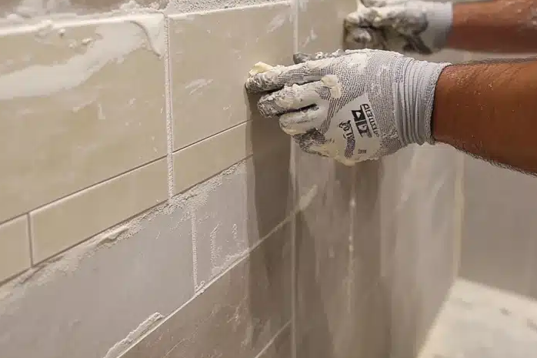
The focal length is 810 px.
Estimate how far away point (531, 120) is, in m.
0.77
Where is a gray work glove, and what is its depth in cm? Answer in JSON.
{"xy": [351, 102], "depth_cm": 87.3}
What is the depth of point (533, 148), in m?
0.78
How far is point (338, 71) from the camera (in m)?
0.88
